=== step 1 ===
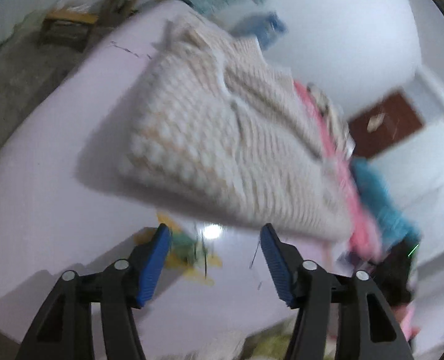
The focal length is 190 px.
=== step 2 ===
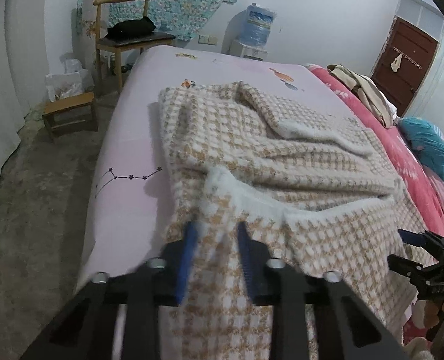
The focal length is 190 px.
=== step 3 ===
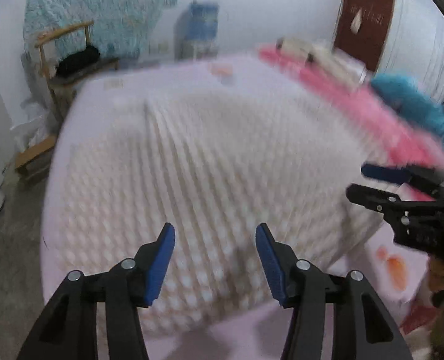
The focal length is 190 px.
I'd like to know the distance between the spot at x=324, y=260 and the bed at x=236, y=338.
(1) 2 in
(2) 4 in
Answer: 2
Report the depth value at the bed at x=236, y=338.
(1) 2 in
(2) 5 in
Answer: 2
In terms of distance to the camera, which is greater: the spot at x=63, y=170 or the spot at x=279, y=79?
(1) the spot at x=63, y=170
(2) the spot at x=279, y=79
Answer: 2
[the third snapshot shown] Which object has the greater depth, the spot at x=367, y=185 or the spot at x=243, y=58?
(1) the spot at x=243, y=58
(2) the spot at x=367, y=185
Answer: 1
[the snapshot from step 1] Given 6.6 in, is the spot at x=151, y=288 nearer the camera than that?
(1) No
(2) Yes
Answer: 2
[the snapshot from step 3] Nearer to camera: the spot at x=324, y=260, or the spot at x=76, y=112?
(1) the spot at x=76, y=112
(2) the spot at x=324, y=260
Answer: 2
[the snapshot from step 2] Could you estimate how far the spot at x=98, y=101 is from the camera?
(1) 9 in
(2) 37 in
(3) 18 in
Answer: 2
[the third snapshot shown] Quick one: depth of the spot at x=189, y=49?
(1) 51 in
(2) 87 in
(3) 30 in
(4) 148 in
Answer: 1
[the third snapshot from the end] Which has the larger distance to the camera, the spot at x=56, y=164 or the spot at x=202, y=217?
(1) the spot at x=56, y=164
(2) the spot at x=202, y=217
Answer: 2
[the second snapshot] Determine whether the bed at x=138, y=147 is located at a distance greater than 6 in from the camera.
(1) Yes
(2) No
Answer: 1
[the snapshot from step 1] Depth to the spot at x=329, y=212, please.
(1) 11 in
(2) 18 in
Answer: 1
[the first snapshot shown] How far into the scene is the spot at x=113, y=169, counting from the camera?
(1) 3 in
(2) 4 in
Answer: 2
